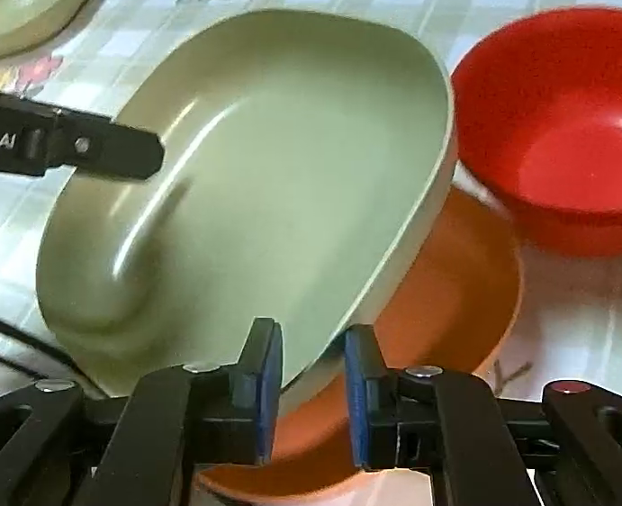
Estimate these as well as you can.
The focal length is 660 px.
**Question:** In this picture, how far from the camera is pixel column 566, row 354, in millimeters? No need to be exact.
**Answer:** approx. 243 mm

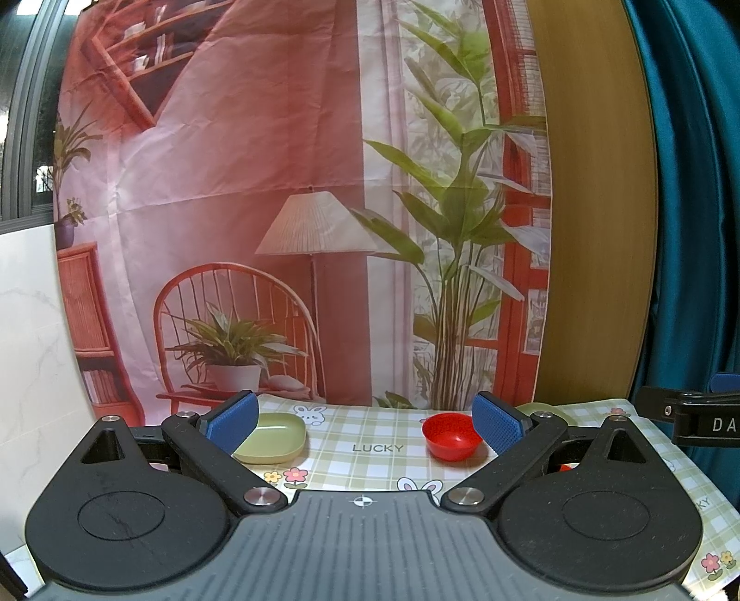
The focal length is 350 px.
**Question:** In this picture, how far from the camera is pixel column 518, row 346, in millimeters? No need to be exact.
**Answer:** approx. 693 mm

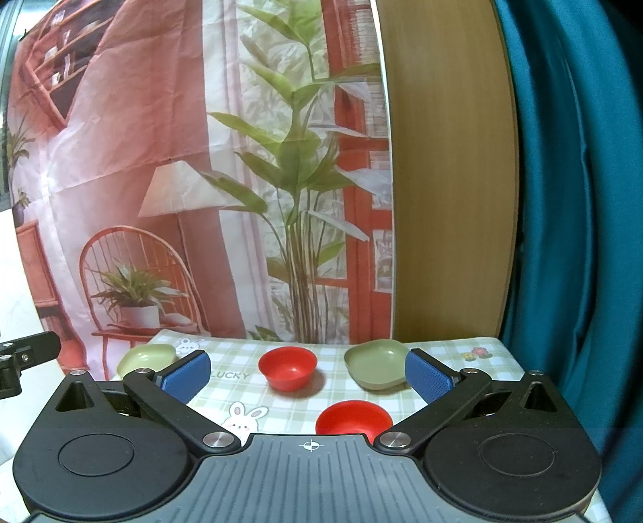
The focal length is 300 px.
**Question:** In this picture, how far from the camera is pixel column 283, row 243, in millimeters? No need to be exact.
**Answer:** approx. 693 mm

